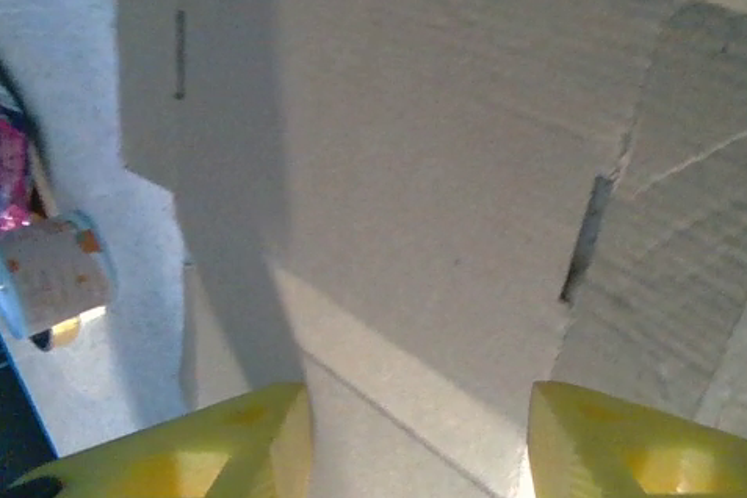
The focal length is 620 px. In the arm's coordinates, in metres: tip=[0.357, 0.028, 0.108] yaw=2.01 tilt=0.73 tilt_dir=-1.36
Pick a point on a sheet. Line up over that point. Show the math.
Sheet: at (423, 149)
Where the gripper would land: (653, 231)
Gap right in the image ≈ -0.079 m
Gap up in the image ≈ 0.010 m
Image right, in the arm's axes = (cos(yaw), sin(yaw)) = (cos(2.01), sin(2.01)) = (-0.425, 0.905)
Image up, in the arm's axes = (-sin(yaw), cos(yaw)) = (-0.905, -0.425)
Move = gap right × image right + gap up × image up = -0.079 × (-0.425, 0.905) + 0.010 × (-0.905, -0.425) = (0.025, -0.076) m
Target = tip + move = (0.357, 0.028) + (0.025, -0.076) = (0.382, -0.048) m
Length of the move = √(0.025² + (-0.076)²) = 0.080 m
Already lined up (within 0.02 m)? 0.080 ≥ 0.02, so no
